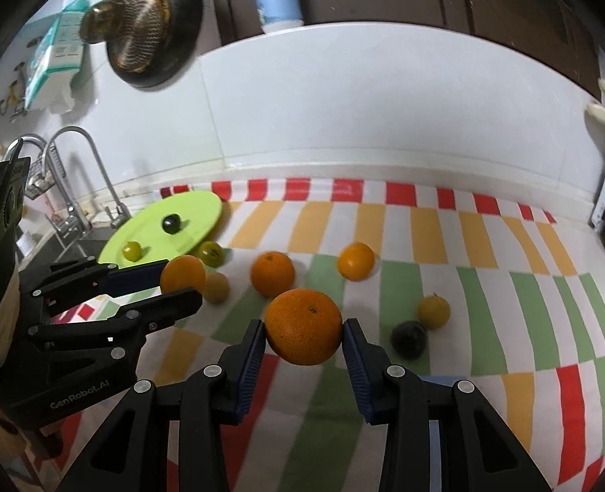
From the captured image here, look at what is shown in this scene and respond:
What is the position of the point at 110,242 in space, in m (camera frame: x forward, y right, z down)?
(0.316, -0.322, -0.011)

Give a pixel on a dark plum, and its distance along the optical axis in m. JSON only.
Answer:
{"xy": [409, 338], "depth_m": 0.141}

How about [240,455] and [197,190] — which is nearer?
[240,455]

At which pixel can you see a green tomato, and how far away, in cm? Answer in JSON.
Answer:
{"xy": [211, 253], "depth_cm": 24.3}

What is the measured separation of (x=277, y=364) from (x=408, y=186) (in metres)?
0.28

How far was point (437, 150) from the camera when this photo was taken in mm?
286

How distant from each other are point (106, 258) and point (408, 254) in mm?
411

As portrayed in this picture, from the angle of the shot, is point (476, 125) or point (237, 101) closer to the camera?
point (476, 125)

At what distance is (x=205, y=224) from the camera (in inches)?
11.94

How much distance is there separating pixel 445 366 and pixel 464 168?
0.904ft

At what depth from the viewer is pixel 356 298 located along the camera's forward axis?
7.86 inches

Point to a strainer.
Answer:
(138,35)

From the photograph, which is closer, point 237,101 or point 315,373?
point 315,373

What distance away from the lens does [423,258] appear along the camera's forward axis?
224 millimetres

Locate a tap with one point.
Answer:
(66,197)

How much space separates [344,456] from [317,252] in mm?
190

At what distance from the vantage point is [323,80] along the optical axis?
26.6 cm

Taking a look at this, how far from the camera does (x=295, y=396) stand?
14.1cm

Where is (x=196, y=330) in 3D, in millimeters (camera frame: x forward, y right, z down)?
(192, -94, 74)

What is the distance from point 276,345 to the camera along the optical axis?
107 mm

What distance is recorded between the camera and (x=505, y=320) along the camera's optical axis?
15.0 cm
